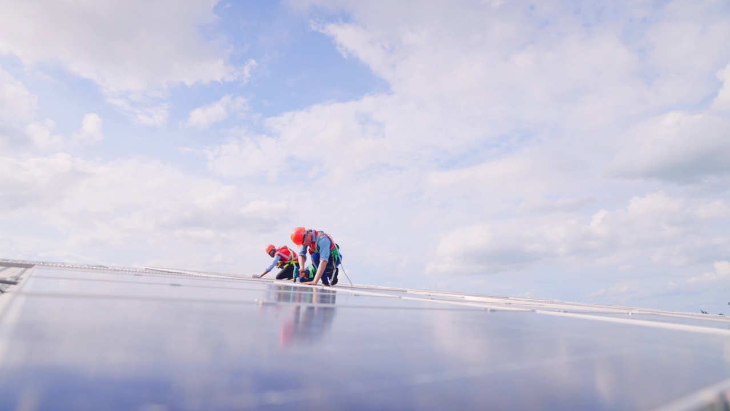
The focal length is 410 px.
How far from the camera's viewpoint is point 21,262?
14562mm

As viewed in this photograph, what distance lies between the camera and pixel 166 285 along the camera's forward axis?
6.42 meters

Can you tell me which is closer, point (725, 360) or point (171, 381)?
point (171, 381)

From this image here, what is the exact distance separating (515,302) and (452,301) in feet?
10.4

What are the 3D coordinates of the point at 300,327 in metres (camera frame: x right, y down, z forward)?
(-0.43, 0.81, 2.75)

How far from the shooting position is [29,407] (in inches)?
44.4

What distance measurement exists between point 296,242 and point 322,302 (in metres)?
5.61

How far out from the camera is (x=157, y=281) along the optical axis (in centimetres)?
745

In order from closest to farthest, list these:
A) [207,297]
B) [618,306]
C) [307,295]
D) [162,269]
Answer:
[207,297] < [307,295] < [618,306] < [162,269]

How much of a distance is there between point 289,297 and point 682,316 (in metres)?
8.90

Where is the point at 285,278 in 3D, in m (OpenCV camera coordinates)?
(-2.87, 2.63, 14.99)

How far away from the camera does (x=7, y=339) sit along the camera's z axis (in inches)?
71.7

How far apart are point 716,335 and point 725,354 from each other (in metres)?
1.79

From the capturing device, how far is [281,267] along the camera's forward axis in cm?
1413

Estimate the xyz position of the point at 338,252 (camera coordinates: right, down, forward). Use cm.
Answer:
(-74, 130, 1145)

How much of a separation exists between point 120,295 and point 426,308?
3.48 m

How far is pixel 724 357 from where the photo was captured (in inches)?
112

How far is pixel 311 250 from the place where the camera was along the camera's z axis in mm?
10516

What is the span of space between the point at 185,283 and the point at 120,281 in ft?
3.31

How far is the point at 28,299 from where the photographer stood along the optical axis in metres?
3.14

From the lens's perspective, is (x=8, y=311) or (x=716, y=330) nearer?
(x=8, y=311)

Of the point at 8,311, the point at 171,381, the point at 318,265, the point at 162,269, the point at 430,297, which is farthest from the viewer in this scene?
the point at 162,269

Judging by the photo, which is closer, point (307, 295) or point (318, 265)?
point (307, 295)
